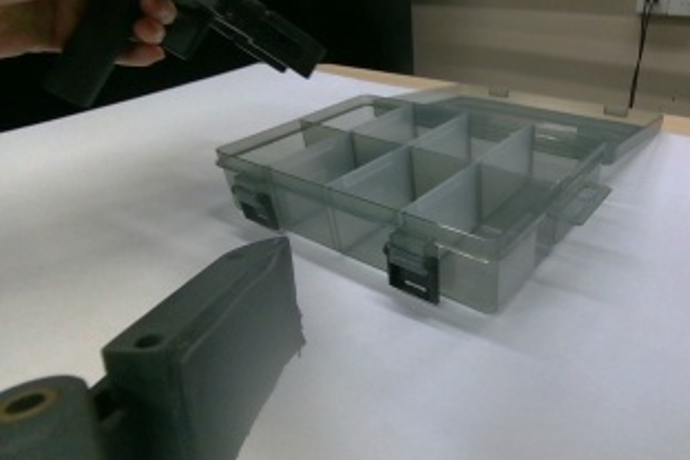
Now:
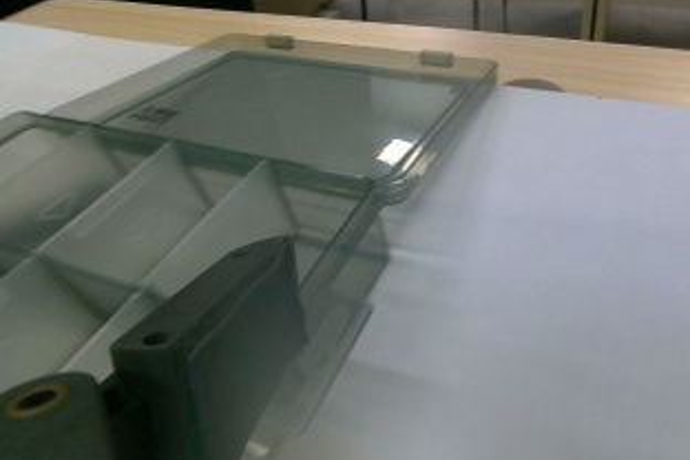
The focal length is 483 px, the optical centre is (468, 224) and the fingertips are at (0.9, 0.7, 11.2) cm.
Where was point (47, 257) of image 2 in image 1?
[413, 147]
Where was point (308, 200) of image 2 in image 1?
[545, 158]
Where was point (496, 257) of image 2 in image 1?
[670, 210]
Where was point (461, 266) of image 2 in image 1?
[645, 211]
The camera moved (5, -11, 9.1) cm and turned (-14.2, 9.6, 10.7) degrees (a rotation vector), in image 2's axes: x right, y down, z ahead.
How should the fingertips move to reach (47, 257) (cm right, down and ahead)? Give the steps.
Match in image 1: (413, 147)
Lens distortion: small
Without the rotation = (413, 147) rotated by (14.2, -9.6, -10.7) degrees = (294, 33)
Shift in x = 294 - 47 = 247 px
Pixels from centre = 294 - 468 = -174 px
Depth = (focal length * move right - pixels from centre * move ahead) / shift = (483 * 5 - (-174) * 9.1) / 247 = (2415 - (-1583.4)) / 247 = 3998.4 / 247 = 16.2 cm
Right of the camera ~ -14.3 cm
Down from the camera ~ 1.1 cm
From the fingertips = (right, down, depth) - fingertips = (-14.3, 1.1, 16.2) - (0.9, 0.7, 11.2) = (-15.2, 0.4, 5.0) cm
Would the fingertips close on that exact spot? no
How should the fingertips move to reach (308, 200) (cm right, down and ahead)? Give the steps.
Match in image 1: (545, 158)
Lens distortion: small
Without the rotation = (545, 158) rotated by (14.2, -9.6, -10.7) degrees = (440, 24)
Shift in y = 24 - 200 = -176 px
Pixels from centre = 24 - 224 = -200 px
Depth = (focal length * move down - pixels from centre * move ahead) / shift = (483 * (-11) - (-200) * 9.1) / (-176) = (-5313 - (-1820)) / (-176) = -3493 / (-176) = 19.8 cm
Right of the camera = (x - centre x) * depth / focal length = (308 - 468) * 19.8 / 483 = -6.6 cm
Down from the camera = (y - centre y) * depth / focal length = (200 - 224) * 19.8 / 483 = -1.0 cm
From the fingertips = (right, down, depth) - fingertips = (-6.6, -1.0, 19.8) - (0.9, 0.7, 11.2) = (-7.5, -1.7, 8.6) cm
Would the fingertips close on that exact spot? no
